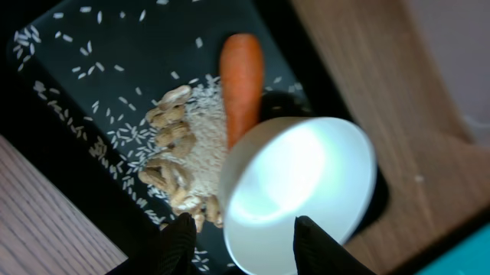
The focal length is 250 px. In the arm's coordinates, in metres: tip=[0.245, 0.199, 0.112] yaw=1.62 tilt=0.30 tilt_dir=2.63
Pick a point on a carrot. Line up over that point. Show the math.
Carrot: at (241, 87)
Going straight down, the gripper lands at: (222, 155)
Error right in the picture ~ 0.014 m
Error up in the picture ~ 0.052 m
Picture right, in the arm's axes = (cos(yaw), sin(yaw)) = (cos(1.62), sin(1.62)) = (-0.049, 0.999)
Picture up, in the arm's axes = (-sin(yaw), cos(yaw)) = (-0.999, -0.049)
Move = error right * picture right + error up * picture up = 0.014 * (-0.049, 0.999) + 0.052 * (-0.999, -0.049) = (-0.053, 0.011) m
Goal = tip + move = (0.245, 0.199) + (-0.053, 0.011) = (0.192, 0.210) m
Distance to move = sqrt((-0.053)**2 + 0.011**2) = 0.054 m
Lined up already (within 0.02 m)? 0.054 >= 0.02, so no
